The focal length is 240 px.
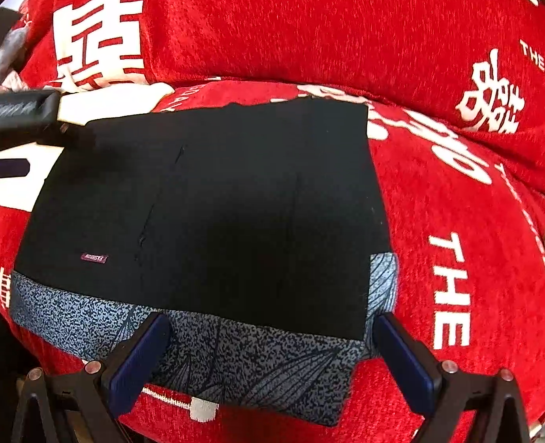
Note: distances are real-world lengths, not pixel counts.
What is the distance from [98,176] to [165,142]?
0.186 feet

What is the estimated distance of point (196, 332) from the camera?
9.3 cm

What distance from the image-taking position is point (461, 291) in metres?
0.153

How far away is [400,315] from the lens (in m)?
0.146

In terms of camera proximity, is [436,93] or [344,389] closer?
[344,389]

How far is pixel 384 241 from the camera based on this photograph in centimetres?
11.0

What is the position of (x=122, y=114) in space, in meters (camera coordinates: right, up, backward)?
(-0.260, 0.195, -0.340)

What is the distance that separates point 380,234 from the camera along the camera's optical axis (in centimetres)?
11.2

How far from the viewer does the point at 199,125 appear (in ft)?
0.524

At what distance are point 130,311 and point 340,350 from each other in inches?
3.76

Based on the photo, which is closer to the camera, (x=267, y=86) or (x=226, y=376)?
(x=226, y=376)

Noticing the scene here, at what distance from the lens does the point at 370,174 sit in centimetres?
13.3

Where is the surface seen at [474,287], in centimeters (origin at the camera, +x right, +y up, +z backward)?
(17.9, -5.2, -15.4)

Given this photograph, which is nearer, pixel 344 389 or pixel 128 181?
pixel 344 389

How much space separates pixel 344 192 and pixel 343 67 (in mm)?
343

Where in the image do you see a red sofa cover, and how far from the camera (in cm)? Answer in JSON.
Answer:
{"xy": [474, 233], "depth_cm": 19.1}

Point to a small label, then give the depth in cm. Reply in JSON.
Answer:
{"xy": [94, 257], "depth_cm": 11.0}

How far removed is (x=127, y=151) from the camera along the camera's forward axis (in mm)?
153

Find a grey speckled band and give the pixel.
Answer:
(237, 351)

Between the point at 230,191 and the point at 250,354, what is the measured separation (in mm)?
81
